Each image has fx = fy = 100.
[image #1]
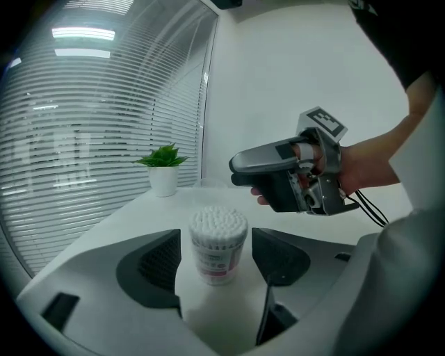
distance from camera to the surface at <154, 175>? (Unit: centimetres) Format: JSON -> {"result_cm": 28}
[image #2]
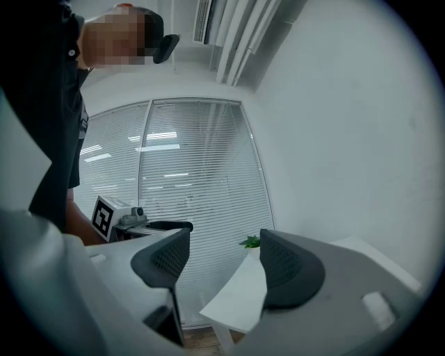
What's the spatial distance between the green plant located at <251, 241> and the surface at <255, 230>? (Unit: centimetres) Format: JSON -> {"result_cm": 22}
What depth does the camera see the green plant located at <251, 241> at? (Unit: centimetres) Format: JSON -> {"result_cm": 63}
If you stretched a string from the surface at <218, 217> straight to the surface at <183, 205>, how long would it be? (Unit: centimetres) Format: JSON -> {"result_cm": 28}
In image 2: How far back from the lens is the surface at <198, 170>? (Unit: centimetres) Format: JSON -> {"result_cm": 87}
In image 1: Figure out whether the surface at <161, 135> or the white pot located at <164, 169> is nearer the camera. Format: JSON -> {"result": "white pot located at <164, 169>"}
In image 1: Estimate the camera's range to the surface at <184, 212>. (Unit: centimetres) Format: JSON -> {"result_cm": 24}
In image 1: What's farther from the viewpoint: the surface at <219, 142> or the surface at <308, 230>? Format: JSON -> {"result": "surface at <219, 142>"}
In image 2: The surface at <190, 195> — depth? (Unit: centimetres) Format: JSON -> {"result_cm": 80}
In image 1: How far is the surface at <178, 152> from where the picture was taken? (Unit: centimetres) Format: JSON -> {"result_cm": 52}
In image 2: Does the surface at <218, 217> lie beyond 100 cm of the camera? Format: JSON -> {"result": false}
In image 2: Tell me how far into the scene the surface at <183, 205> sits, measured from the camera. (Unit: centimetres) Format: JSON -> {"result_cm": 76}
